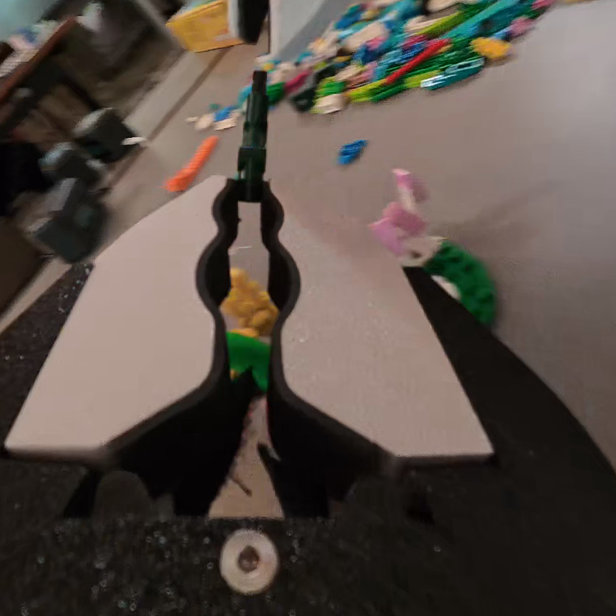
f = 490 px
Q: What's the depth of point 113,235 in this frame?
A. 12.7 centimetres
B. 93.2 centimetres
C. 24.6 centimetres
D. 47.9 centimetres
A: D. 47.9 centimetres
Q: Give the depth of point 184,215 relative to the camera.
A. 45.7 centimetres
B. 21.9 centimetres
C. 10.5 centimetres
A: C. 10.5 centimetres
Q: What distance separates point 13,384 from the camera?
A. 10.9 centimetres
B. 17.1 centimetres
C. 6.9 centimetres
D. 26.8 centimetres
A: C. 6.9 centimetres
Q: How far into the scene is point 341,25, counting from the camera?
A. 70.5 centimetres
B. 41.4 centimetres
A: B. 41.4 centimetres
